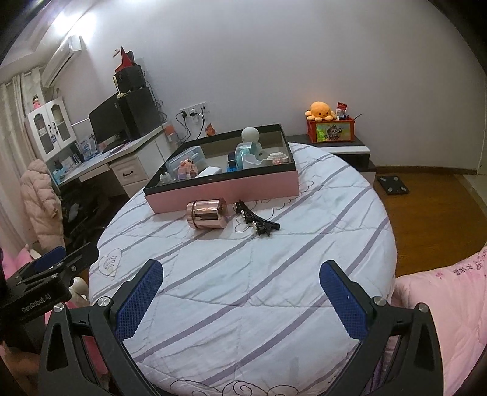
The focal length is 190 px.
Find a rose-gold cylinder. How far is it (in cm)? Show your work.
Position in the image: (201, 213)
Endpoints: (206, 200), (207, 227)
Span in the image = sqrt((207 - 206)^2 + (227 - 200)^2) = 27 px
Actual span ≈ 3.9 cm
Depth = focal length * actual span / span in the image = 190 * 3.9 / 27 = 27.4 cm
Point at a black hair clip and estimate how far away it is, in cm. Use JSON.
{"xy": [262, 226], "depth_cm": 24.9}
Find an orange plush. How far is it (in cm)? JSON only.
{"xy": [320, 111], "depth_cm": 102.0}
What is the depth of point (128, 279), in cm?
23.5
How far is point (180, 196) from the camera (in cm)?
32.3
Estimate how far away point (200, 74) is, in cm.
113.0
